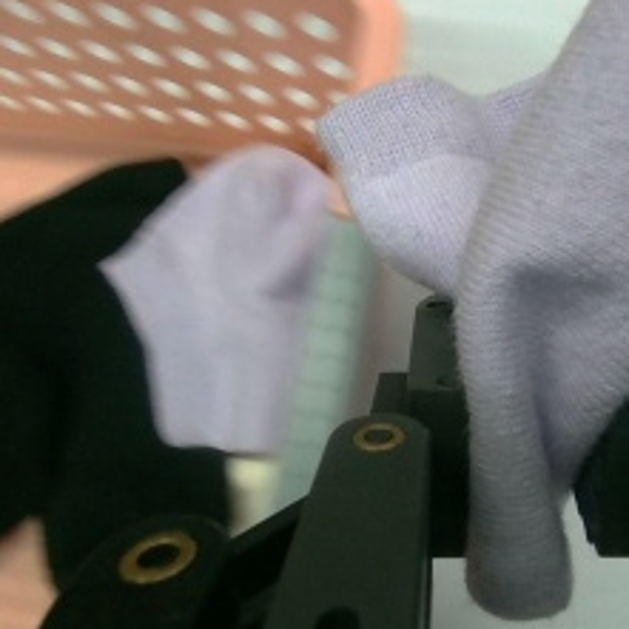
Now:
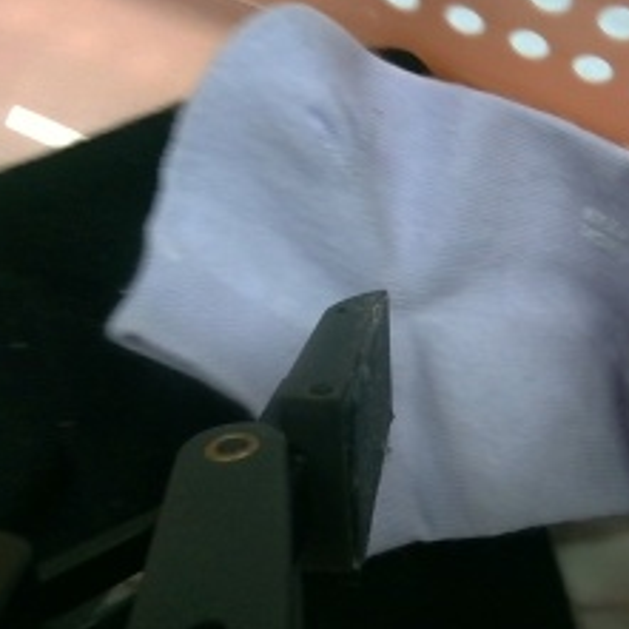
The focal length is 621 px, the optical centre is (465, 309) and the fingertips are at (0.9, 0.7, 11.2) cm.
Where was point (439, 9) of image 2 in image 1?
[179, 115]
